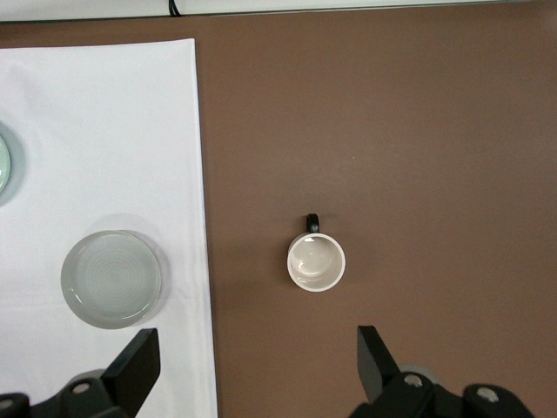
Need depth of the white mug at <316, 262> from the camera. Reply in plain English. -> Measured from the camera, the white mug at <316, 262> is 62.8 centimeters away.
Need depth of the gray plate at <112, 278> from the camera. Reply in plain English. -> Measured from the camera, the gray plate at <112, 278> is 62.6 centimeters away.
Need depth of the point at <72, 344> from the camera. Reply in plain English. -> Measured from the camera, the point at <72, 344> is 63.5 centimeters away.
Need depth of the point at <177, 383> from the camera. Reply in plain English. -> Measured from the camera, the point at <177, 383> is 63.7 centimeters away.
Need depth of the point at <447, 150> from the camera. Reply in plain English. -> Measured from the camera, the point at <447, 150> is 62.4 centimeters away.
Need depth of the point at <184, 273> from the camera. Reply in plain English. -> Measured from the camera, the point at <184, 273> is 63.1 centimeters away.
